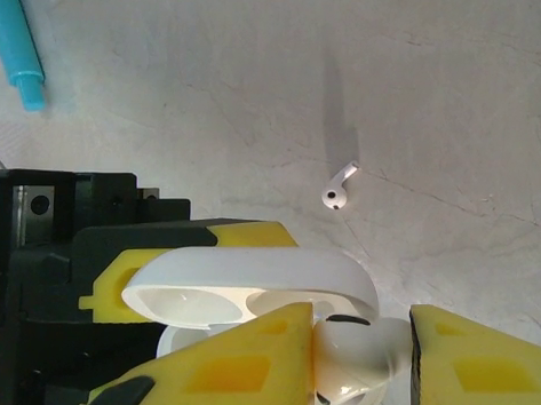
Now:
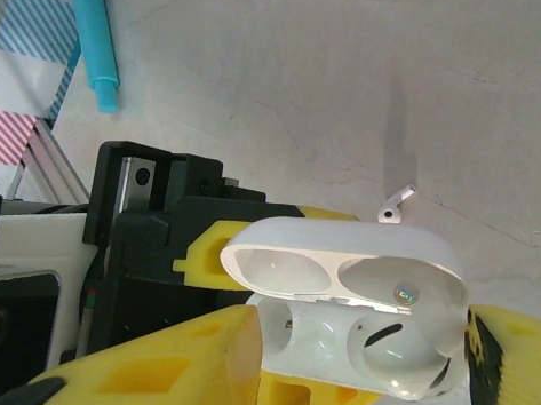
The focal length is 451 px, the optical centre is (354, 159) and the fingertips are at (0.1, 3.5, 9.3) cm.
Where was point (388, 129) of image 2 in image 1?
[325, 104]
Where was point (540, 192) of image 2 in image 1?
[484, 158]
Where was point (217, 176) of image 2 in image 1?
[131, 190]
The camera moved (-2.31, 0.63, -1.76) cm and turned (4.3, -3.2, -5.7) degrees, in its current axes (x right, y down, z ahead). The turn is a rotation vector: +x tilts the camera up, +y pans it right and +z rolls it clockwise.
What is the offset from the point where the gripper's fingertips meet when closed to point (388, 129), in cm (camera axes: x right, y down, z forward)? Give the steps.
Match in image 1: (325, 104)
Lens distortion: small
Without the rotation = (325, 104) rotated by (-4.3, 3.2, 5.7) degrees = (354, 137)
Disparity in x = 354 − 388 = -34 px
Pixels from centre = 354 − 354 = 0 px
Depth = (focal length × move right − pixels from centre × move ahead) / disparity = (451 × (-2.31) − 0 × (-1.76)) / (-34) = (-1041.81 − 0) / (-34) = -1041.81 / (-34) = 30.6 cm
Right of the camera = (x − centre x) × depth / focal length = (388 − 354) × 30.6 / 451 = 2.3 cm
Down from the camera = (y − centre y) × depth / focal length = (129 − 159) × 30.6 / 451 = -2.0 cm
Offset = (right, down, depth) − fingertips = (2.3, -2.0, 30.6) − (0.1, 3.5, 9.3) = (2.2, -5.5, 21.3) cm
Would the fingertips close on that exact spot? no
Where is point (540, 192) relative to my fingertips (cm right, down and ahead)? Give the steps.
Match in image 1: (484, 158)
Lens distortion: small
Without the rotation = (484, 158) rotated by (-4.3, 3.2, 5.7) degrees = (510, 207)
Disparity in x = 510 − 540 = -30 px
Pixels from centre = 510 − 354 = 156 px
Depth = (focal length × move right − pixels from centre × move ahead) / disparity = (451 × (-2.31) − 156 × (-1.76)) / (-30) = (-1041.81 − (-274.56)) / (-30) = -767.25 / (-30) = 25.6 cm
Right of the camera = (x − centre x) × depth / focal length = (540 − 354) × 25.6 / 451 = 10.6 cm
Down from the camera = (y − centre y) × depth / focal length = (192 − 159) × 25.6 / 451 = 1.9 cm
Offset = (right, down, depth) − fingertips = (10.6, 1.9, 25.6) − (0.1, 3.5, 9.3) = (10.5, -1.6, 16.3) cm
Would the fingertips close on that exact spot? no
